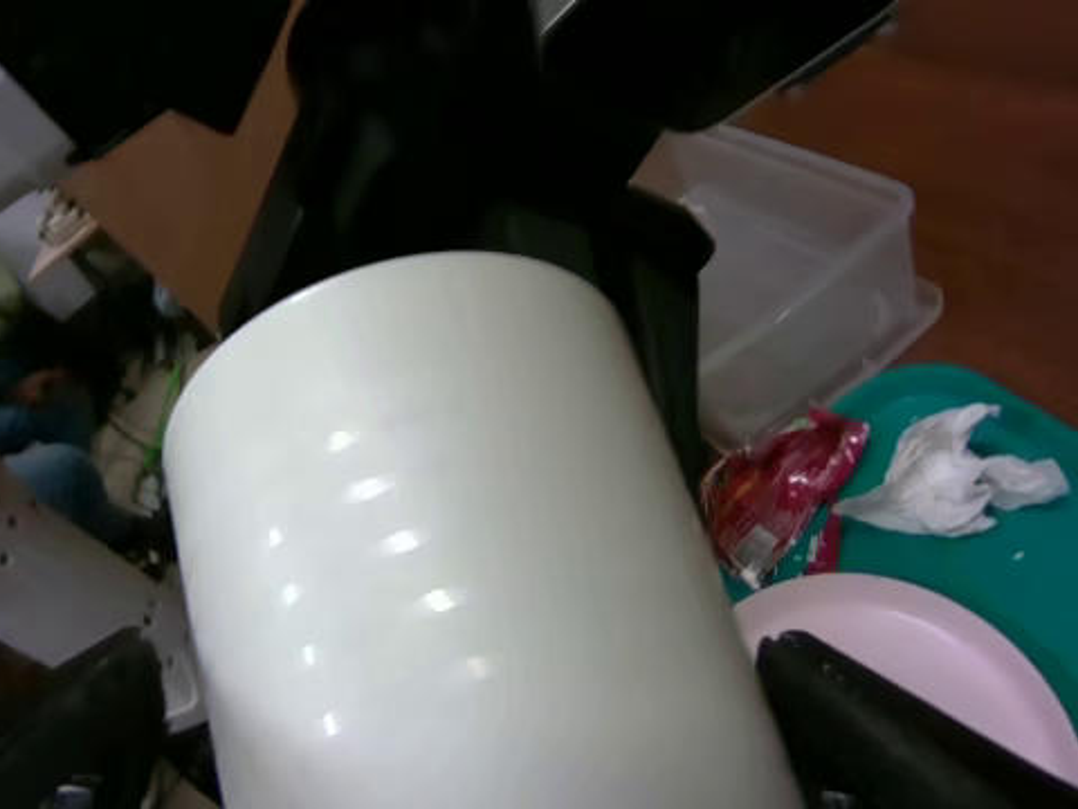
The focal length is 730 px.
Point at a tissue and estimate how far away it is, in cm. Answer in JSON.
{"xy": [964, 459], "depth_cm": 40.1}
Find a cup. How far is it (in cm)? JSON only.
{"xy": [448, 517], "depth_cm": 7.1}
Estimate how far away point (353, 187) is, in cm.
12.9
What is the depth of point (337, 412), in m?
0.078
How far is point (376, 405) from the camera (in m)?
0.077
